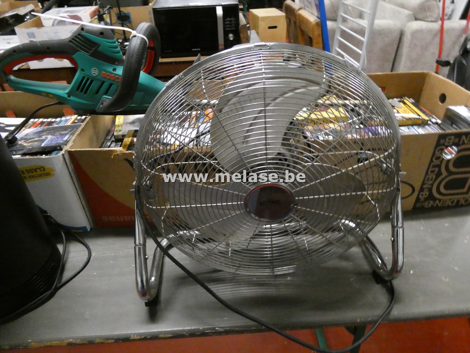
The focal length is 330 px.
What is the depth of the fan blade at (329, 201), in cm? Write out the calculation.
Endpoints: (292, 188), (365, 188)
True size ≈ 15.1 cm
Size in the image = 365 − 292 = 73 px
Depth = focal length × true size / size in the image = 330 × 15.1 / 73 = 68.3 cm
